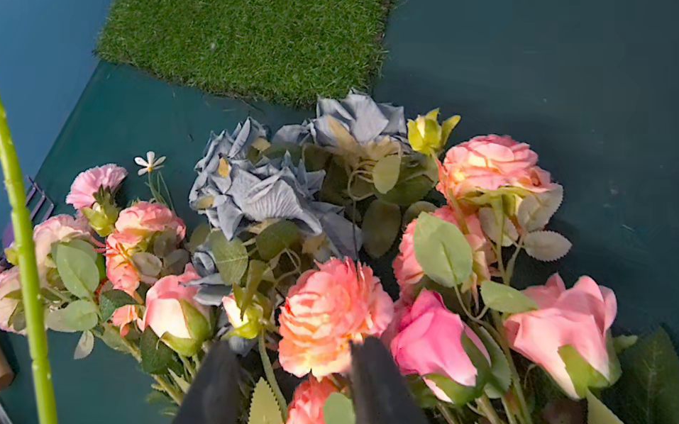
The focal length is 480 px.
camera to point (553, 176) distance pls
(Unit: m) 0.381 m
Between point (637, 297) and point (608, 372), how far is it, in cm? 6.0 cm
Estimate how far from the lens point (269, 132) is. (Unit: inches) 19.7 in
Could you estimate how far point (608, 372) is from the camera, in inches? 12.3 in
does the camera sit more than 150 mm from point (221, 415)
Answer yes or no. no
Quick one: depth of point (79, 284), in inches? 18.0 in
